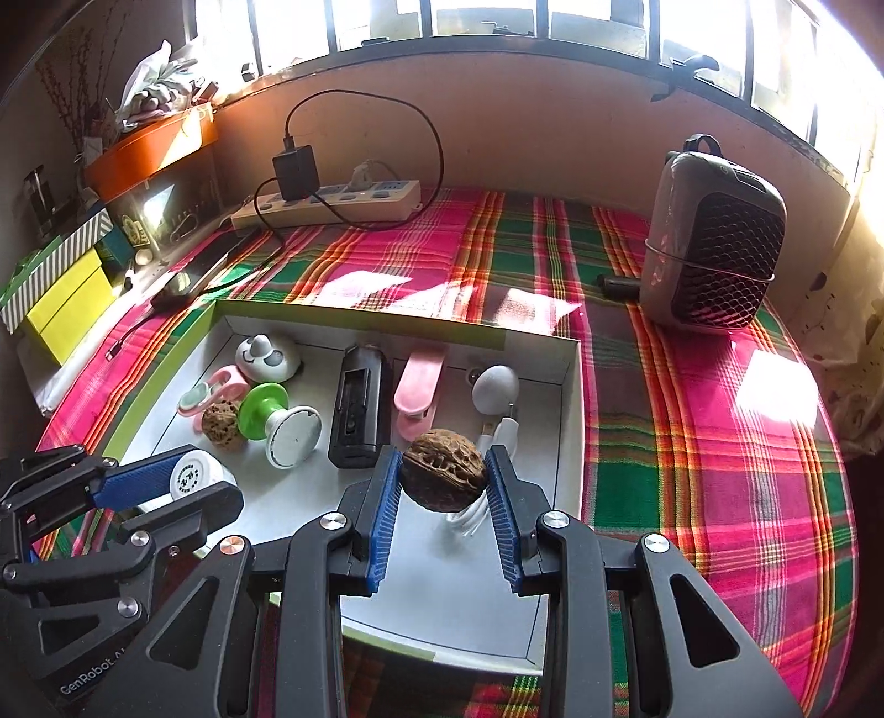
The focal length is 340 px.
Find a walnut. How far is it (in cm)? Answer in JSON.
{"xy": [443, 474], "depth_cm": 10.4}
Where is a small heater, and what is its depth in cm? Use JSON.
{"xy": [716, 233], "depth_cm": 14.4}
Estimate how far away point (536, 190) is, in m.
0.387
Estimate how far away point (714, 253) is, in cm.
15.2
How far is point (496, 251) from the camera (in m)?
0.287
